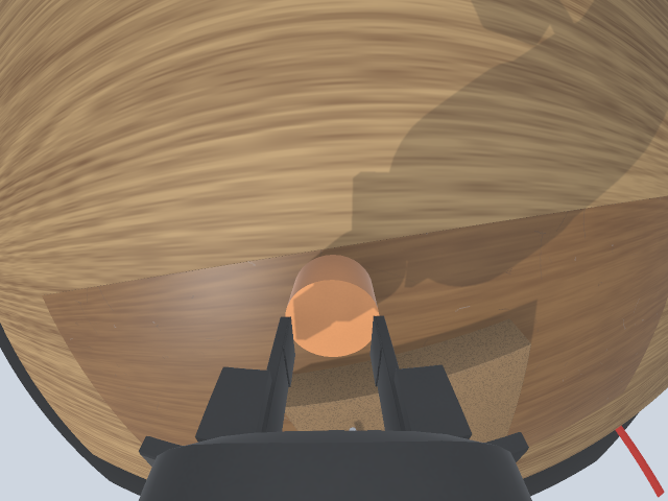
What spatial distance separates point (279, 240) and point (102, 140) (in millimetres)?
118

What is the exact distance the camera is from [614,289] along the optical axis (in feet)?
0.43

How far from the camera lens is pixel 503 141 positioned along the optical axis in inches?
4.15

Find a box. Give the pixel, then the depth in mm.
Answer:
[467,362], 121 mm

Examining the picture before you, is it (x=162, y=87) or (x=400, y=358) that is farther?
(x=400, y=358)

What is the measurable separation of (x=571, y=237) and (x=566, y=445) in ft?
1.19

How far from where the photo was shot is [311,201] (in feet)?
0.39

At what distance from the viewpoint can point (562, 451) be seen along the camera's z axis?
23.0 centimetres

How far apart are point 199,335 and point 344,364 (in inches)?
3.44

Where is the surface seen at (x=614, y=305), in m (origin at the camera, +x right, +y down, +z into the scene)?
(0.229, 0.045, 0.138)

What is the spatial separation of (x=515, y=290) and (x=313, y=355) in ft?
0.40

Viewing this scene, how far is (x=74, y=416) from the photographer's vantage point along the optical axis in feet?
0.73

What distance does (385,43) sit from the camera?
9.3 centimetres

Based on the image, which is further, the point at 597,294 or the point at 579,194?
the point at 597,294

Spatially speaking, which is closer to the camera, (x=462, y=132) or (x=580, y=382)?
(x=462, y=132)

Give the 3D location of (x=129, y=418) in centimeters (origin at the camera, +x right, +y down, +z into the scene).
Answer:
(-21.1, 17.3, 19.2)

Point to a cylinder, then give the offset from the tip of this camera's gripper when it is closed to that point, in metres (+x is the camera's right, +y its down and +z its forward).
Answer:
(332, 306), offset (0.000, -0.012, 0.002)

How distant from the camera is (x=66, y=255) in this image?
13.0 centimetres

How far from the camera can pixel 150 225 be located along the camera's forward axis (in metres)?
0.12
